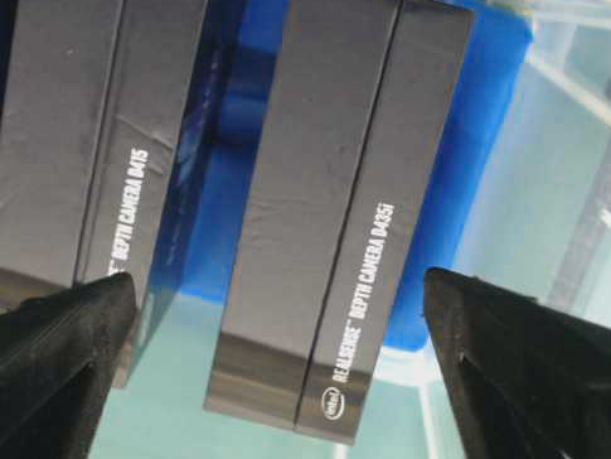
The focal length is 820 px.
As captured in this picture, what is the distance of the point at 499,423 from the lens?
0.128 m

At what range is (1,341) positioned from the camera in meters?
0.110

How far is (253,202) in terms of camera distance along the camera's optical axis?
250mm

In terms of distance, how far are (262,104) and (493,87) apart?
0.288 ft

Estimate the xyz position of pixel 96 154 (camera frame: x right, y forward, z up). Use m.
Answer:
(-0.065, 0.252, 0.023)

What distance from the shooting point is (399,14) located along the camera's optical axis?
23.2 cm

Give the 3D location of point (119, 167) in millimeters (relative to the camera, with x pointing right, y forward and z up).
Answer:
(-58, 253, 19)

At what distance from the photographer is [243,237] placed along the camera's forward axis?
0.253 meters

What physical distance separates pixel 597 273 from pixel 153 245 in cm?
13.3

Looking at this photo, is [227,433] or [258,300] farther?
[227,433]

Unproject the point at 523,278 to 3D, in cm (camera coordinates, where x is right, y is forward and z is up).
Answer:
(6.8, 25.9, -1.5)

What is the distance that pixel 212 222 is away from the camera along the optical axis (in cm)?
34.2

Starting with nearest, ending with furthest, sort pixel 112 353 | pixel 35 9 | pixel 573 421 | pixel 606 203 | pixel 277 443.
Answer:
pixel 573 421
pixel 112 353
pixel 606 203
pixel 35 9
pixel 277 443

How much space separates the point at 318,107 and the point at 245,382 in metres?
0.093

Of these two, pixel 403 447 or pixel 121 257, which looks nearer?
pixel 121 257

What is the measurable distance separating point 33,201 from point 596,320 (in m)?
0.170

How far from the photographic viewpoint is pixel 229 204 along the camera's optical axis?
339mm

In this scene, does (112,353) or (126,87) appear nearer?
(112,353)

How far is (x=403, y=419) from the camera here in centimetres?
32.9

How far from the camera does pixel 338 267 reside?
254mm

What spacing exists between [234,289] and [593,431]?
0.174 meters

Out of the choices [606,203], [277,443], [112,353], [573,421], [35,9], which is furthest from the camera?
[277,443]

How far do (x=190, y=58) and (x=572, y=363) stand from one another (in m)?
0.170
